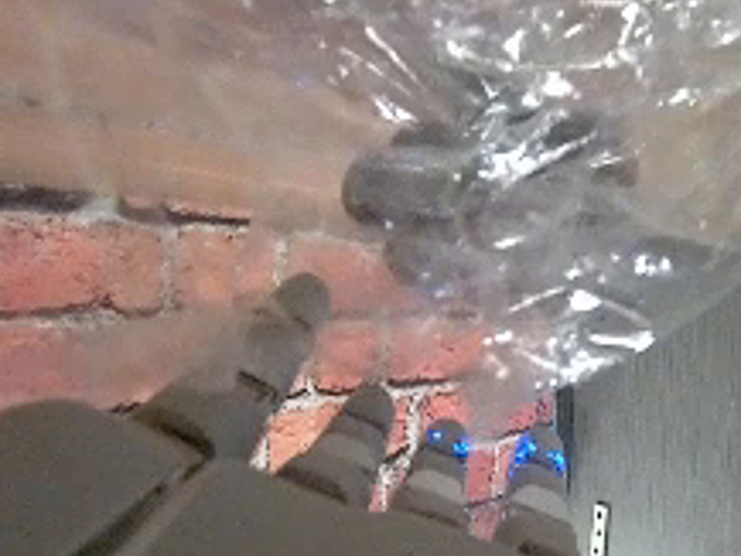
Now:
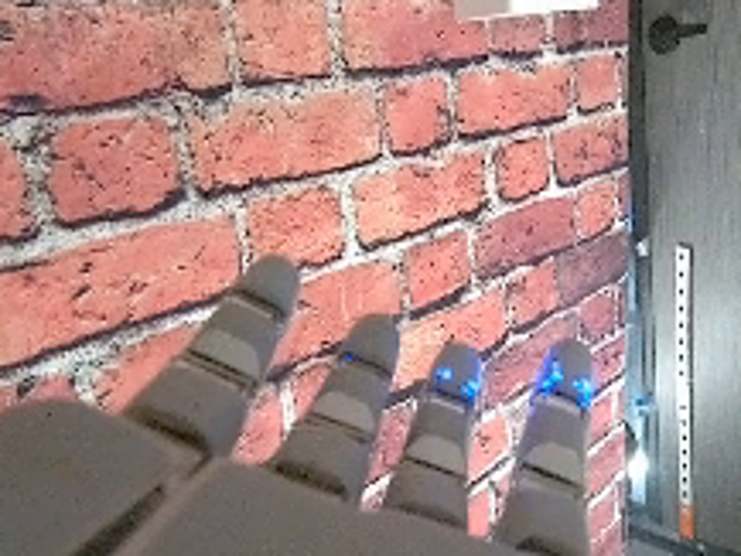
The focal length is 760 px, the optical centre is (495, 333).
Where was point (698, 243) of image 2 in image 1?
[616, 504]
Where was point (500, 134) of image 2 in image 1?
[427, 384]
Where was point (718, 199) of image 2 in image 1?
[638, 466]
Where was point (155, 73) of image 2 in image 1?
[85, 290]
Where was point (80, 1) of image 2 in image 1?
[28, 217]
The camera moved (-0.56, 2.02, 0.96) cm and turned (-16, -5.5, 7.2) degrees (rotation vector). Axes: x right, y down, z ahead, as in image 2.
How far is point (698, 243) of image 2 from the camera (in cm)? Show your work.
Match in image 1: (616, 504)
Lens distortion: small, but non-square pixels can throw off triangulation
Depth by eye ≈ 205.8 cm
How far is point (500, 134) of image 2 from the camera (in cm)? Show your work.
Match in image 1: (427, 384)
Lens distortion: small, but non-square pixels can throw off triangulation
Depth by eye ≈ 79.7 cm
